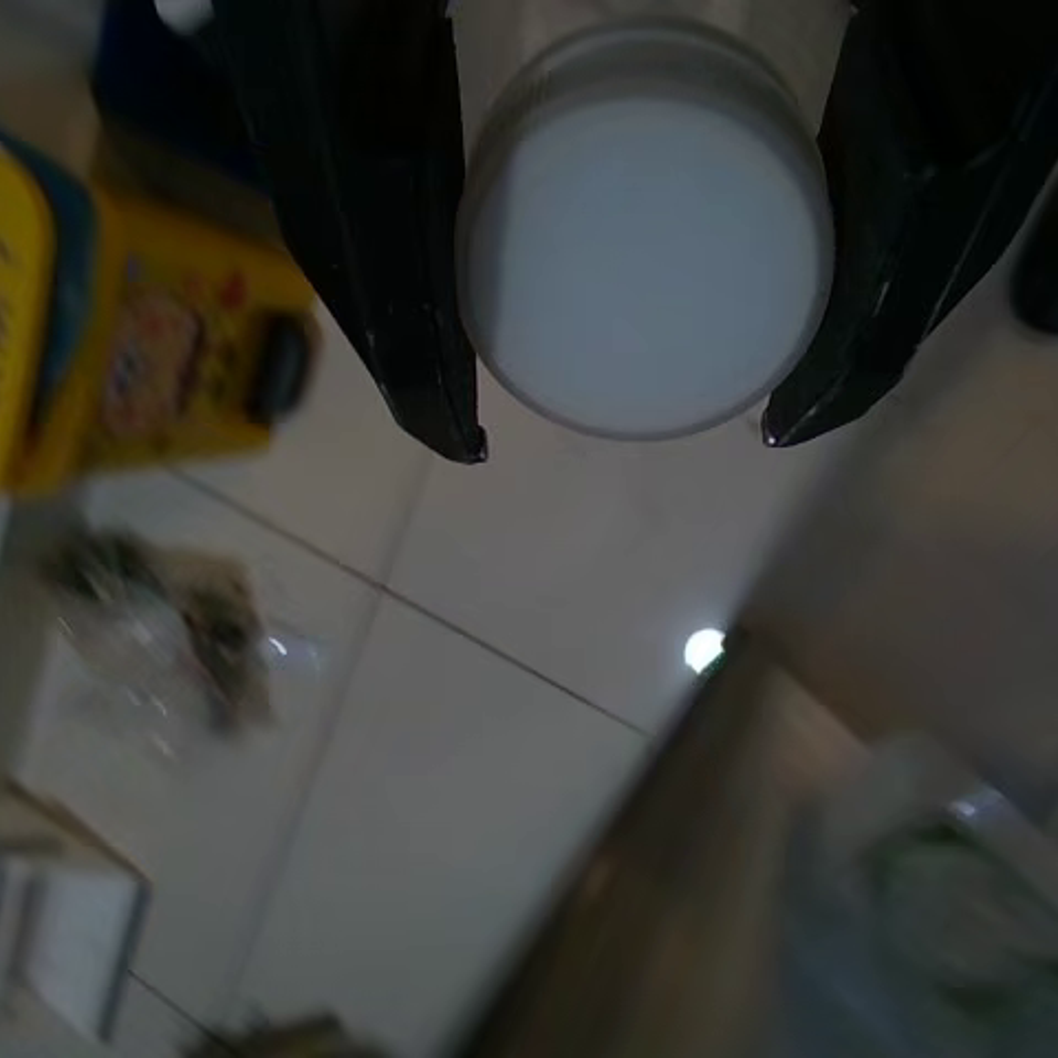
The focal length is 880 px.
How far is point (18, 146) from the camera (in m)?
0.51
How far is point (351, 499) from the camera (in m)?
0.83
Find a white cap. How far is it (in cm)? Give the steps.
Location: (644, 232)
Opposite edges: (459, 228), (832, 228)
Size in the image = 832 - 459 = 373 px
Actual size ~ 3.3 cm
Depth = focal length * actual size / size in the image = 880 * 3.3 / 373 = 7.8 cm
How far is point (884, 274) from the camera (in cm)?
7.6
